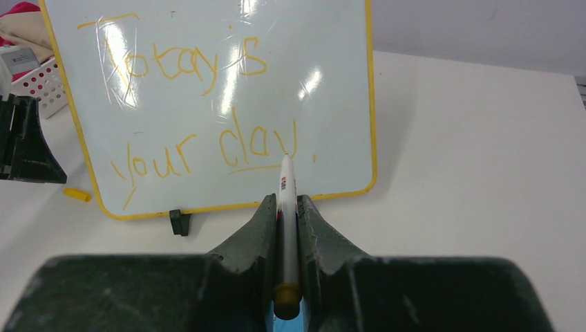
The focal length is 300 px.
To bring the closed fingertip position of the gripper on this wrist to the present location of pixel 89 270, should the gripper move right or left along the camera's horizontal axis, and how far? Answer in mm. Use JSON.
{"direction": "left", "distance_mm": 21}

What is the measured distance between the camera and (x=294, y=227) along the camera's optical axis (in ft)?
0.396

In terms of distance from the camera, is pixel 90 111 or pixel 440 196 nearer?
pixel 90 111

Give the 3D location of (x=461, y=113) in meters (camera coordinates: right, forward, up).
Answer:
(0.281, 0.490, 0.090)

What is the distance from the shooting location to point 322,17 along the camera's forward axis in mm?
320

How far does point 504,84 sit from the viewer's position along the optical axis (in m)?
0.529

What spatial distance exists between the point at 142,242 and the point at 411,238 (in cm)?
33.9

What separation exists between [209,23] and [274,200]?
0.264 meters

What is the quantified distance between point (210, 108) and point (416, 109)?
1.129 feet

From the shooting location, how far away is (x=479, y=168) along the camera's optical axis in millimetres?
419

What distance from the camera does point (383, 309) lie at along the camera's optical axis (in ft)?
0.102

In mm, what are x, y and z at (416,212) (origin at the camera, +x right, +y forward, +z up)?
(161, 384, -58)

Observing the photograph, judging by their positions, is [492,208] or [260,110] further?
[492,208]

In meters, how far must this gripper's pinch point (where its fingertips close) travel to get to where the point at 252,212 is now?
0.260

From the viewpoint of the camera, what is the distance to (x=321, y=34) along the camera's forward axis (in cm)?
32.4

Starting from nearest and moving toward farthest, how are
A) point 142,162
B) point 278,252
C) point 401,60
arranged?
1. point 278,252
2. point 142,162
3. point 401,60

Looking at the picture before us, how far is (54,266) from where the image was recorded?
0.110 ft

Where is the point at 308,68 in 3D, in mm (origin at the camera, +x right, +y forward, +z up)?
(19, 334, 111)

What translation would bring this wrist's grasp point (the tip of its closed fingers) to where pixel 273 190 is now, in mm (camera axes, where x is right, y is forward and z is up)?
(-21, 220, -12)

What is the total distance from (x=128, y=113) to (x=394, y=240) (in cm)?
34.9

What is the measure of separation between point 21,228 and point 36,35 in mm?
381

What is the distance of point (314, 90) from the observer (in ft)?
1.116

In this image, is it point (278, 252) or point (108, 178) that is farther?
point (108, 178)

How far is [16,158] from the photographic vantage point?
330 mm

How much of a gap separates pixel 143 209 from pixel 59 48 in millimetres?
201

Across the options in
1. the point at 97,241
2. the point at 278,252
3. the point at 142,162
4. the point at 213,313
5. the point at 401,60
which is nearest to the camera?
the point at 213,313

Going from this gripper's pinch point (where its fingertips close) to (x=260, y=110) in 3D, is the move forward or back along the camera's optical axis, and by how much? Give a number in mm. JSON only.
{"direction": "forward", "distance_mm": 196}
